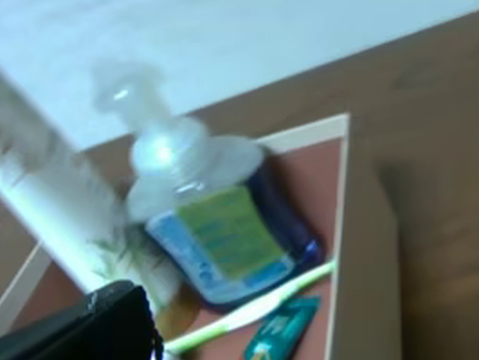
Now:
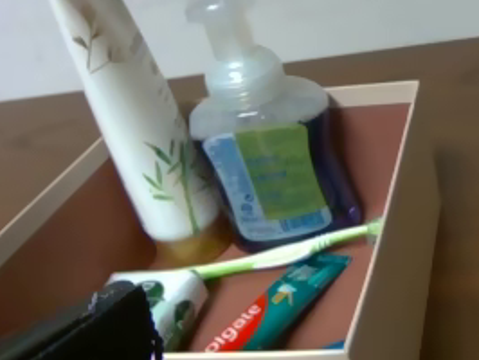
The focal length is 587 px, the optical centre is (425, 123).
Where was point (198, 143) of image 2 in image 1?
[141, 226]
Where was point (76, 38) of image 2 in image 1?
out of view
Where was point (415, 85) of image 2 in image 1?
[344, 119]
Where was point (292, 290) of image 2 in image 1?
[268, 348]
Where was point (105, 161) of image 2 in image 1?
[49, 264]
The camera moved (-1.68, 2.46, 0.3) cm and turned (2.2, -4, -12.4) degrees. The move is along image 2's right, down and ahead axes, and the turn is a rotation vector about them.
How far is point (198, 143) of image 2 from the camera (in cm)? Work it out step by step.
In image 1: (141, 226)
Lens distortion: small
Without the rotation = (141, 226) rotated by (-2.2, 4, 12.4) degrees = (171, 188)
Parallax in y = 188 - 143 = 45 px
Pixels from centre = 188 - 123 = 65 px
Depth = (focal length · move down - pixels from centre · move ahead) / parallax = (587 · 2.46 - 65 · 0.3) / 45 = (1444.02 - 19.5) / 45 = 1424.52 / 45 = 31.7 cm
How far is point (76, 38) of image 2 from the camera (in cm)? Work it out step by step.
In image 1: out of view, so can't triangulate
Depth ≈ 27.9 cm
